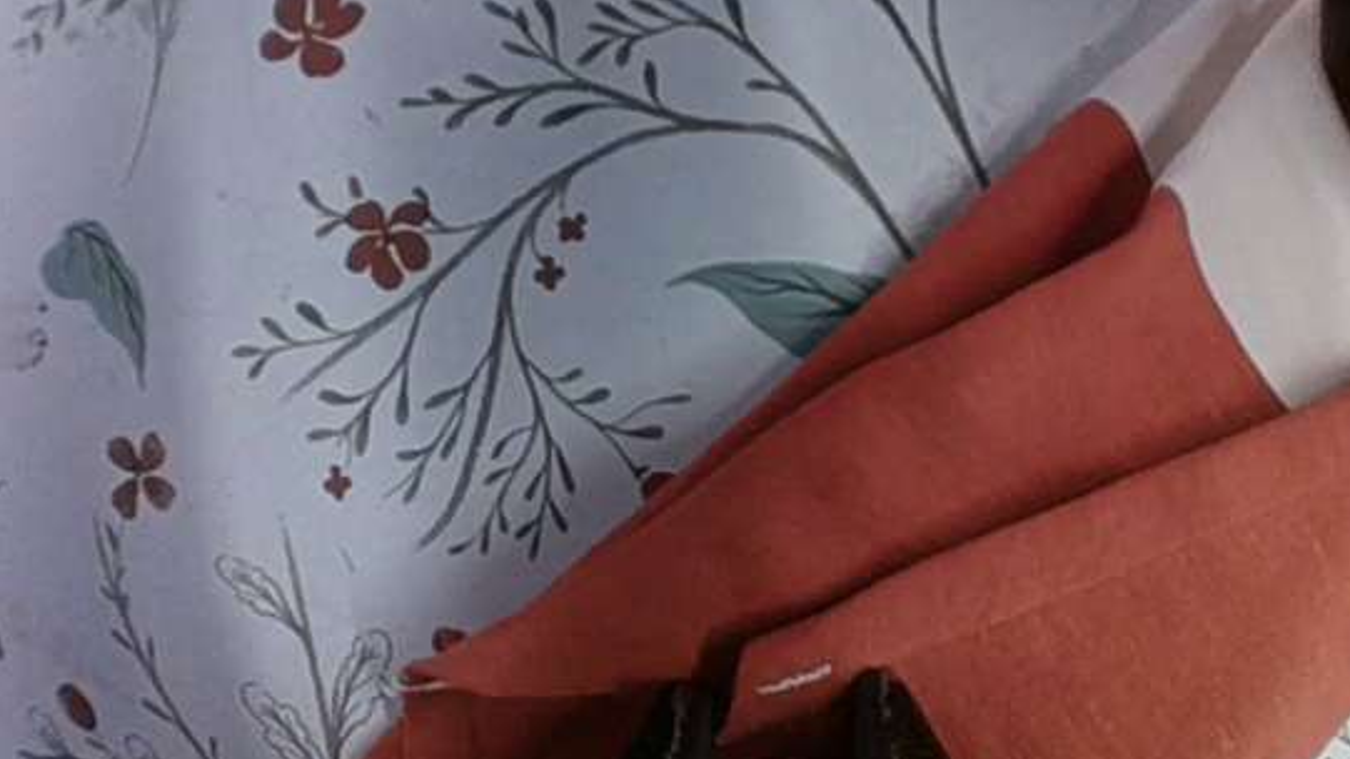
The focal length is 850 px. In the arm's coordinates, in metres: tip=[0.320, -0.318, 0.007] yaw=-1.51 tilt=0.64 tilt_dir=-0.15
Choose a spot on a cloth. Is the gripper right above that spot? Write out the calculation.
Cloth: at (1081, 533)
Where the gripper would land: (779, 700)
Offset right in the picture ≈ 0.035 m
Offset up in the picture ≈ 0.021 m
Picture right, in the arm's axes = (cos(yaw), sin(yaw)) = (cos(-1.51), sin(-1.51)) = (0.061, -0.998)
Picture up, in the arm's axes = (-sin(yaw), cos(yaw)) = (0.998, 0.061)
Move = offset right · picture right + offset up · picture up = 0.035 · (0.061, -0.998) + 0.021 · (0.998, 0.061) = (0.023, -0.034) m
Goal = tip + move = (0.320, -0.318) + (0.023, -0.034) = (0.343, -0.352) m
Length of the move = √(0.023² + (-0.034)²) = 0.041 m
Lined up (within 0.02 m)? 0.041 ≥ 0.02, so no
